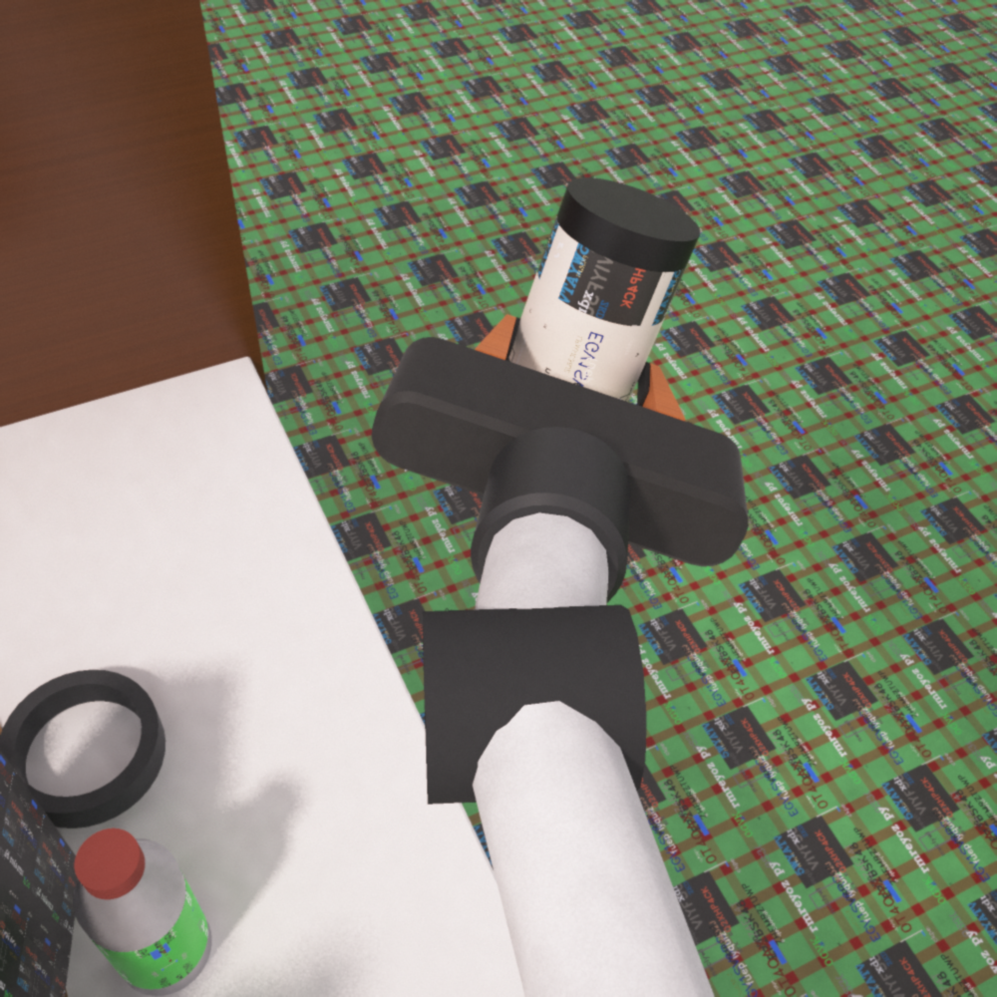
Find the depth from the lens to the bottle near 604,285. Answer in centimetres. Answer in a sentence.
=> Its depth is about 48.5 centimeters.
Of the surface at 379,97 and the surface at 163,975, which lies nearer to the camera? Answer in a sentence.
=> The surface at 163,975 is closer.
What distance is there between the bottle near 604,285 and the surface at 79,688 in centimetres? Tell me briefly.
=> approx 44.5 centimeters
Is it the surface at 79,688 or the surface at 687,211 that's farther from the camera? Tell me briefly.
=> Farther: the surface at 687,211
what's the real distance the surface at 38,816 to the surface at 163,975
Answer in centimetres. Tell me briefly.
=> Approximately 10.9 centimeters.
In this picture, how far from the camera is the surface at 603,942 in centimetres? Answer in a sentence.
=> The camera is 24.7 centimeters from the surface at 603,942.
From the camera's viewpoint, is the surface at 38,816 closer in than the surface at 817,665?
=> yes
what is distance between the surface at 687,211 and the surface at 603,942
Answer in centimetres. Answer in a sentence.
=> That's roughly 242.8 centimeters.
